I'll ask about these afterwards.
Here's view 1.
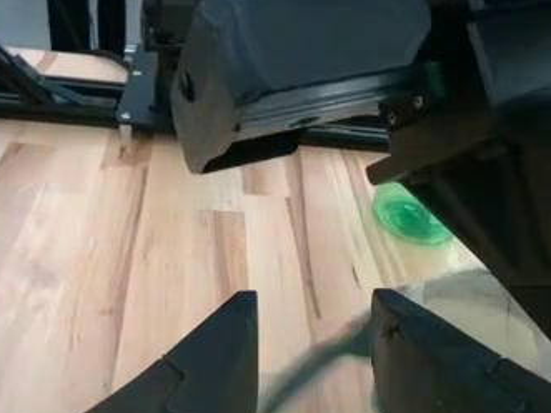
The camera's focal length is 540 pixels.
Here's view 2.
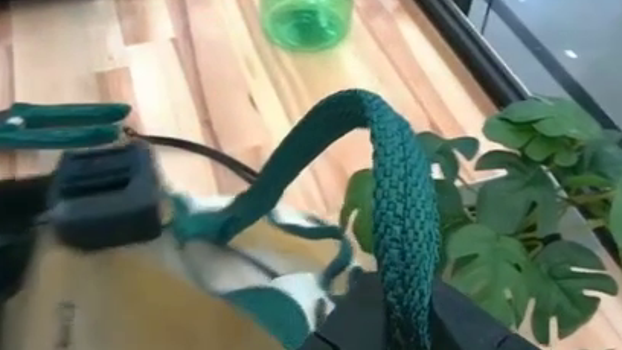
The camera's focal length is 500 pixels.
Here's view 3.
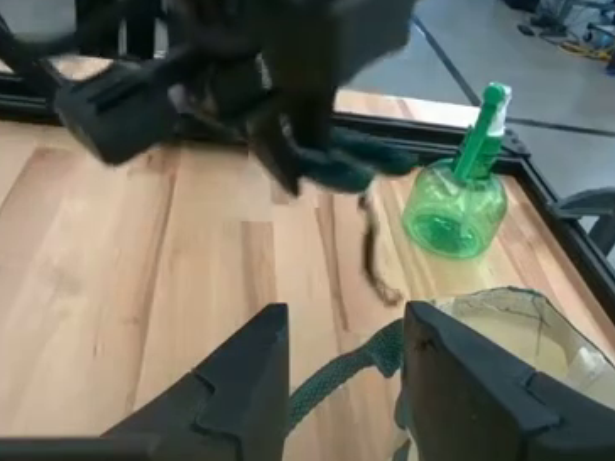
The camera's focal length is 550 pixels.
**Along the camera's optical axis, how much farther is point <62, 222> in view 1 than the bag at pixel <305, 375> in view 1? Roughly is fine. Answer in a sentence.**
Seen from the camera, point <62, 222> in view 1 lies further off than the bag at pixel <305, 375> in view 1 by about 0.08 metres.

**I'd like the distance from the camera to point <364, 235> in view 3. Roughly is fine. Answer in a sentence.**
The distance from the camera to point <364, 235> in view 3 is 0.51 metres.

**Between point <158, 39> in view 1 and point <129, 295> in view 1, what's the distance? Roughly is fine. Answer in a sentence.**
A straight line from point <158, 39> in view 1 to point <129, 295> in view 1 would be 0.27 metres long.

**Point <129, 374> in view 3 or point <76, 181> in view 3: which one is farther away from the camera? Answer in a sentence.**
For point <129, 374> in view 3 versus point <76, 181> in view 3, the deeper object is point <76, 181> in view 3.

